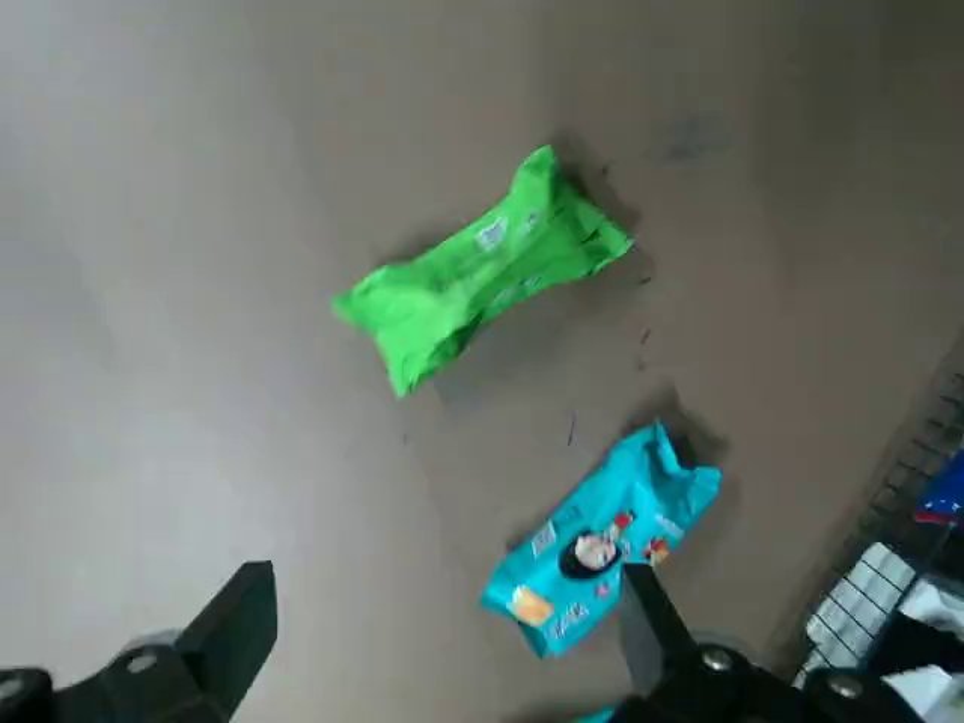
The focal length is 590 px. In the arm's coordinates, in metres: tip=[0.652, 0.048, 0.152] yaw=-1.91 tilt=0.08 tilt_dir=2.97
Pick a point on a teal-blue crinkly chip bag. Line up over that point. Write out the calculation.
Teal-blue crinkly chip bag: at (634, 508)
Going straight down, the gripper lands at: (464, 414)
Gap right in the image ≈ 0.081 m
Gap up in the image ≈ -0.037 m
Image right, in the arm's axes = (cos(yaw), sin(yaw)) = (cos(-1.91), sin(-1.91)) = (-0.333, -0.943)
Image up, in the arm's axes = (-sin(yaw), cos(yaw)) = (0.943, -0.333)
Move = gap right × image right + gap up × image up = 0.081 × (-0.333, -0.943) + (-0.037) × (0.943, -0.333) = (-0.062, -0.064) m
Target = tip + move = (0.652, 0.048) + (-0.062, -0.064) = (0.590, -0.016) m
Distance to move = √((-0.062)² + (-0.064)²) = 0.089 m
Lined up before moving (within 0.02 m)? 0.089 ≥ 0.02, so no
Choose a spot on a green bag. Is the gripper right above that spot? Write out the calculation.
Green bag: at (544, 237)
Going straight down, the gripper lands at: (464, 414)
Gap right in the image ≈ 0.036 m
Gap up in the image ≈ 0.088 m
Image right, in the arm's axes = (cos(yaw), sin(yaw)) = (cos(-1.91), sin(-1.91)) = (-0.333, -0.943)
Image up, in the arm's axes = (-sin(yaw), cos(yaw)) = (0.943, -0.333)
Move = gap right × image right + gap up × image up = 0.036 × (-0.333, -0.943) + 0.088 × (0.943, -0.333) = (0.071, -0.063) m
Target = tip + move = (0.652, 0.048) + (0.071, -0.063) = (0.723, -0.015) m
Distance to move = √(0.071² + (-0.063)²) = 0.095 m
Lined up (within 0.02 m)? 0.095 ≥ 0.02, so no
